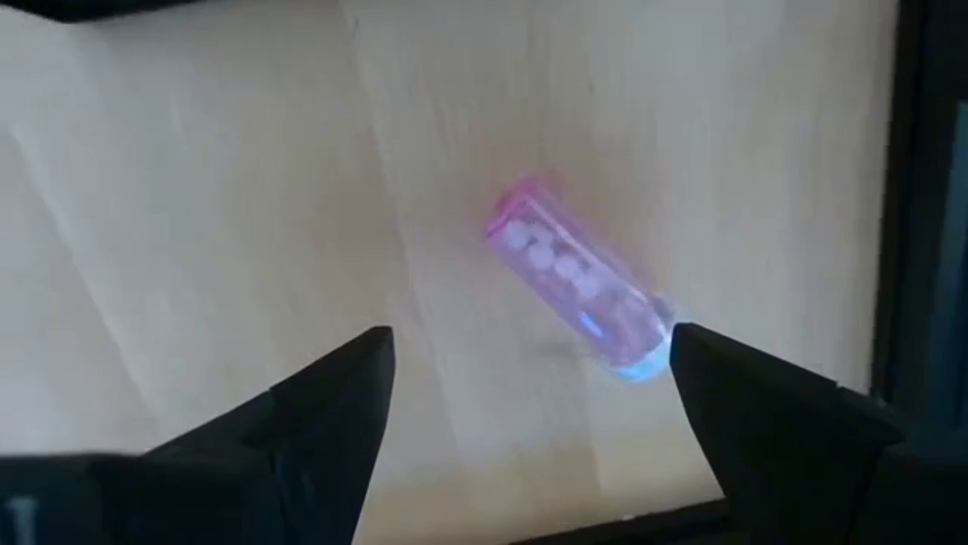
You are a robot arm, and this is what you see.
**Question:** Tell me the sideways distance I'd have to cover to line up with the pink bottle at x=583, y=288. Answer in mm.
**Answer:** right by 20 millimetres

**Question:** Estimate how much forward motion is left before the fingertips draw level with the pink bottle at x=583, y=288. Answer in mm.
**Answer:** 47 millimetres

